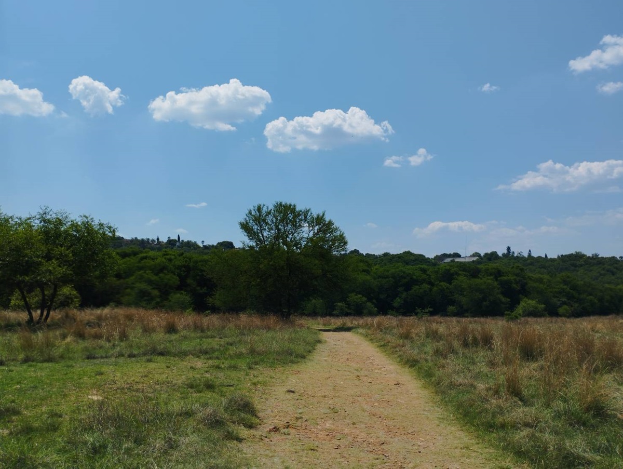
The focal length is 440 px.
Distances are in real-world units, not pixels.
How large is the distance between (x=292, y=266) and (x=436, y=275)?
4592 centimetres

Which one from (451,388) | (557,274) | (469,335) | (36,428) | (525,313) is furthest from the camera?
(557,274)

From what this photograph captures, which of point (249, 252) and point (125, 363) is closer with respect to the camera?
point (125, 363)

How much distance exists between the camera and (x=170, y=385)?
7.93 m

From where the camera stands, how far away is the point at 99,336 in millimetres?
13375

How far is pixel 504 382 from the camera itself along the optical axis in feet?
26.0

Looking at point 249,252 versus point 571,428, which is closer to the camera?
point 571,428

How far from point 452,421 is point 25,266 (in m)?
18.6

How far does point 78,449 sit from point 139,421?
3.09 ft

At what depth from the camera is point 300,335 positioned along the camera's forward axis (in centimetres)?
1727

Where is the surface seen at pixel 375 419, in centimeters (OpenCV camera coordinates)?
(103, 299, 717)

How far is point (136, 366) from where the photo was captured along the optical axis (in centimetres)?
955

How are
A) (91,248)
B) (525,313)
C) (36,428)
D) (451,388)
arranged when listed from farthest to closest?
1. (525,313)
2. (91,248)
3. (451,388)
4. (36,428)

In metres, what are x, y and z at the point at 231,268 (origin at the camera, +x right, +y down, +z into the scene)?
(-6.05, 2.58, 33.34)

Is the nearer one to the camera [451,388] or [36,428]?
[36,428]

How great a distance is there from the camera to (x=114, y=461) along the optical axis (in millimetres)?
4395

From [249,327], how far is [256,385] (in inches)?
364

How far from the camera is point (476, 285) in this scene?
189 ft

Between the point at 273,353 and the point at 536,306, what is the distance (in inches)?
1673

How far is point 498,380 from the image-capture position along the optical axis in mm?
8141

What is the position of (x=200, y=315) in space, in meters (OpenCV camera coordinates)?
(-5.08, 3.72, 20.30)

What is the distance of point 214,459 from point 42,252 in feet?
60.3

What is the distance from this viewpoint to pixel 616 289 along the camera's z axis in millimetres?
65812
